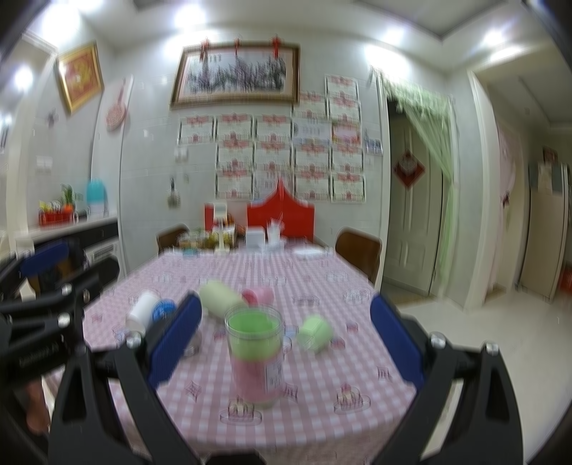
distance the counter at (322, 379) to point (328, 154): 146 cm.
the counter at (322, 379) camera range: 28 cm.
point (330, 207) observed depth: 155 cm.
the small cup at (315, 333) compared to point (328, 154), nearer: The small cup at (315, 333).
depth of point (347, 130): 147 cm.
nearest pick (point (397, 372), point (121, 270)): Point (397, 372).
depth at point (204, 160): 140 cm.
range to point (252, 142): 142 cm.
